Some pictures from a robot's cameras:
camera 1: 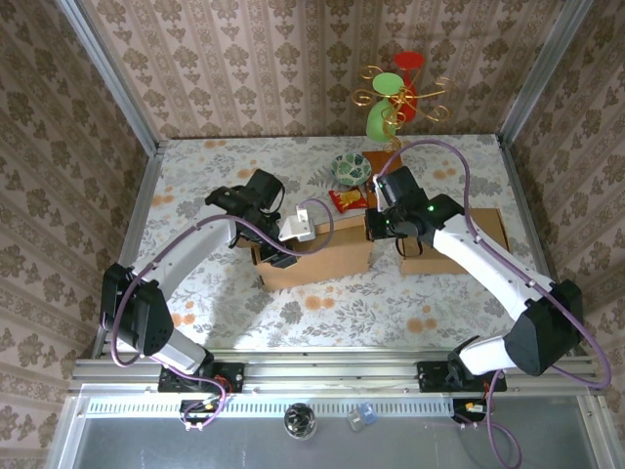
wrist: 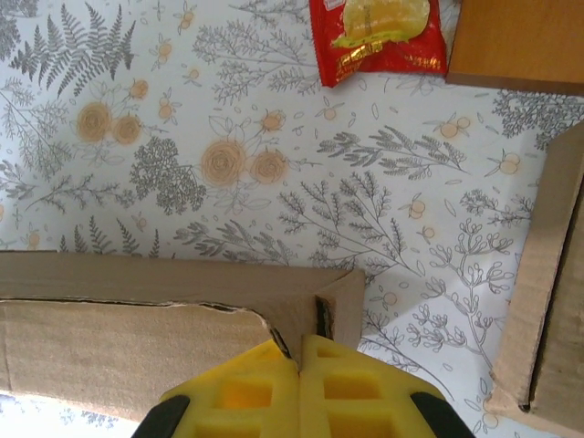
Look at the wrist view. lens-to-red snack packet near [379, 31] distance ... 25.6 centimetres
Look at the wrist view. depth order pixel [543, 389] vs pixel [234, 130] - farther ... pixel [234, 130]
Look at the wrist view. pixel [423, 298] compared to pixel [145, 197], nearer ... pixel [423, 298]
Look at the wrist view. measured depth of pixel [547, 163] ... 23.1 centimetres
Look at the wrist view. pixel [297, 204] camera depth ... 28.2 centimetres
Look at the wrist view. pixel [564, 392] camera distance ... 17.8 centimetres
